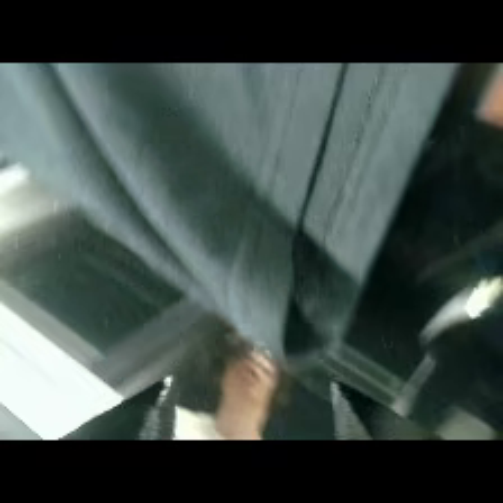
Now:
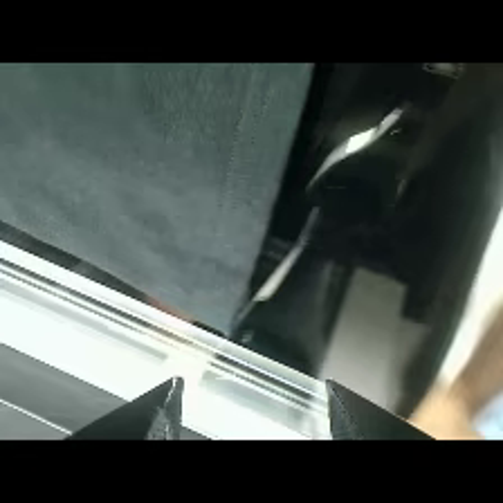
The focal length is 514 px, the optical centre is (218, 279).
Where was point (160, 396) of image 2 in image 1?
on the gripper
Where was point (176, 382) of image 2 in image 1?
on the gripper
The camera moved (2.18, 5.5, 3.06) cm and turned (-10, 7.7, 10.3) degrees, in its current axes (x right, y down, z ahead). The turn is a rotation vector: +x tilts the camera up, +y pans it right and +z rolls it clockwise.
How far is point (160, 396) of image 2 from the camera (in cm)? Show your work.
In image 1: it moves with the camera, so can't triangulate
Depth ≈ 16.9 cm
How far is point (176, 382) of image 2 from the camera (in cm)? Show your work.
In image 1: it moves with the camera, so can't triangulate
Depth ≈ 18.6 cm
